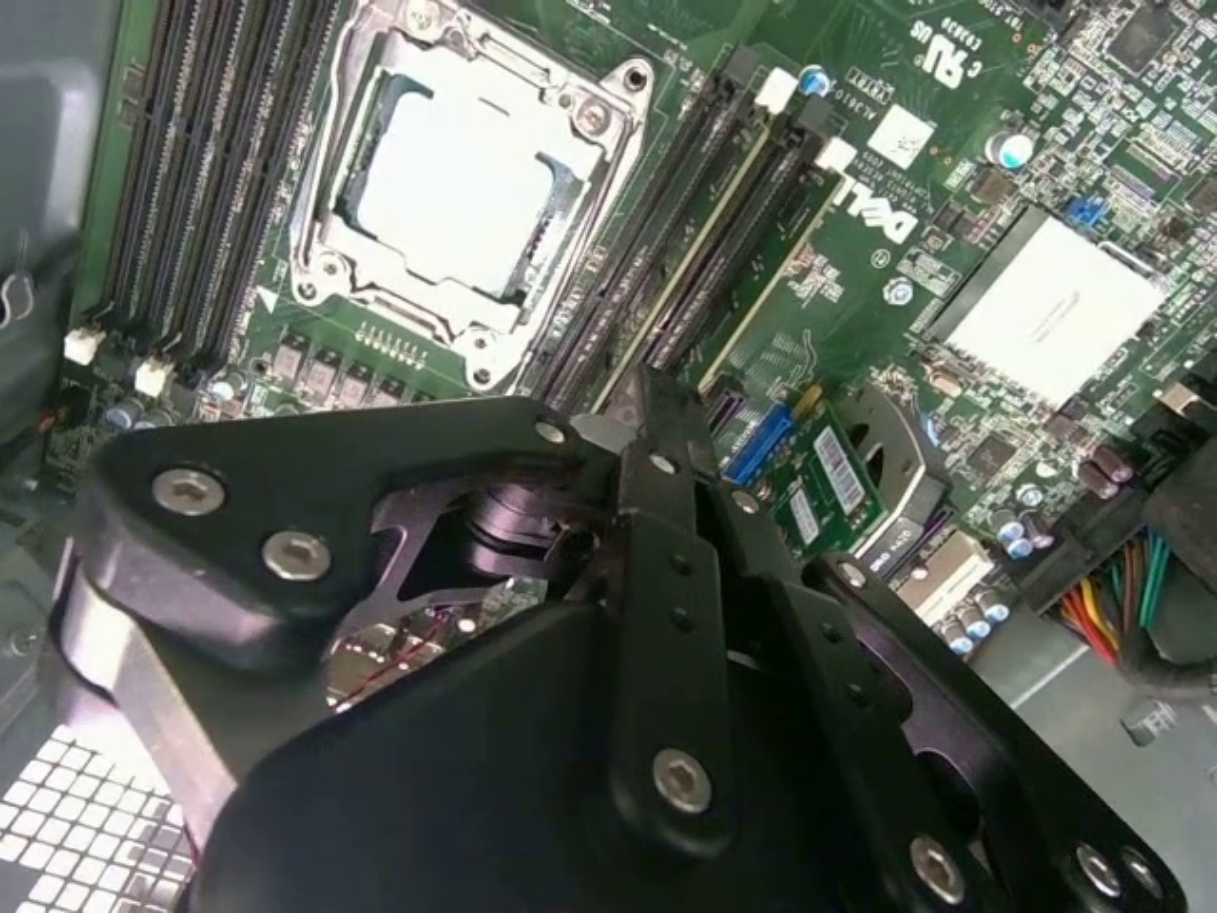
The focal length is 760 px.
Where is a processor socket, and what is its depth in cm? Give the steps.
Location: (470, 162)
Endpoints: (312, 151), (593, 234)
Apparent span = √((593 − 312)² + (234 − 151)²) = 293 px
True span ≈ 7.7 cm
Depth = focal length × true span / apparent span = 760 × 7.7 / 293 = 20.0 cm
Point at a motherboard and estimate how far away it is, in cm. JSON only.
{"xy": [909, 229], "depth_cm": 20.5}
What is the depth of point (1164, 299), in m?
0.21
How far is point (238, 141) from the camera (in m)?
0.20
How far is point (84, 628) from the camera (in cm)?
7.3
